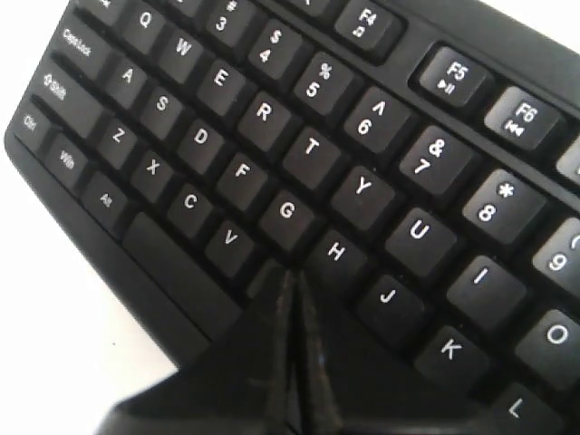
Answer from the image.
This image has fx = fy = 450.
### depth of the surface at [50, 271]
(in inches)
The camera is 7.8 inches from the surface at [50, 271].

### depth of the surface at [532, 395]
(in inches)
The camera is 4.2 inches from the surface at [532, 395].

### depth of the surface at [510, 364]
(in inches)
The camera is 4.3 inches from the surface at [510, 364].

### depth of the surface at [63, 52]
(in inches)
The camera is 6.8 inches from the surface at [63, 52].

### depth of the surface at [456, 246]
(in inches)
The camera is 4.5 inches from the surface at [456, 246].

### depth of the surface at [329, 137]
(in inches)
The camera is 5.1 inches from the surface at [329, 137].

